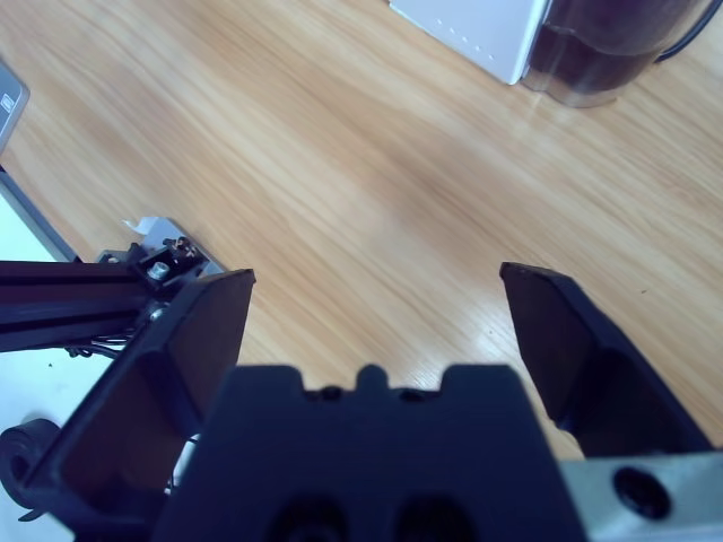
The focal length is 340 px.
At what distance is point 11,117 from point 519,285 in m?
0.57

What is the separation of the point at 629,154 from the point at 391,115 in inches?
7.17

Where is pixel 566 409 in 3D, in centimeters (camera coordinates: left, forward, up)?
(-5.0, 8.5, -3.1)

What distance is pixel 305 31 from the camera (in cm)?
29.5

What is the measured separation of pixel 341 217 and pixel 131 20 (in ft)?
1.03

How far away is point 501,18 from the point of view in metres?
0.20

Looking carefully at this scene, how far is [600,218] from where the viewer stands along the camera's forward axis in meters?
0.25

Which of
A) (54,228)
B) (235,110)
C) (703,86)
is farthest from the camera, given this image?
(54,228)

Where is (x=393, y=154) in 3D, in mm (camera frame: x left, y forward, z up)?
(-19, 281, 112)

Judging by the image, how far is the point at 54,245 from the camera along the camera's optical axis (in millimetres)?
374

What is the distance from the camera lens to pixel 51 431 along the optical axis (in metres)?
0.38

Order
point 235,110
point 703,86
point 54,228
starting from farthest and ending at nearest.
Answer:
point 54,228 → point 235,110 → point 703,86

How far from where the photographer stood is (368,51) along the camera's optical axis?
0.928ft

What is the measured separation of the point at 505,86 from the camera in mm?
260

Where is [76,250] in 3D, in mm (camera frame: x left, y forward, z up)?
(324, 364, 41)

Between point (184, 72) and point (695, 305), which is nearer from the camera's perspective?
point (695, 305)

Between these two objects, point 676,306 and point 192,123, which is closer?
point 676,306

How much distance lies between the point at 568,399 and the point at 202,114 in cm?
37.3

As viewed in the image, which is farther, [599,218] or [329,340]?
[329,340]

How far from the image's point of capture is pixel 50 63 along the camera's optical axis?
1.200 ft

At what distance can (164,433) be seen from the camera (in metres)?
0.08

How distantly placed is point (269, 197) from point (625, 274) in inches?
11.69

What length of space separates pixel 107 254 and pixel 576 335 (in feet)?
1.22
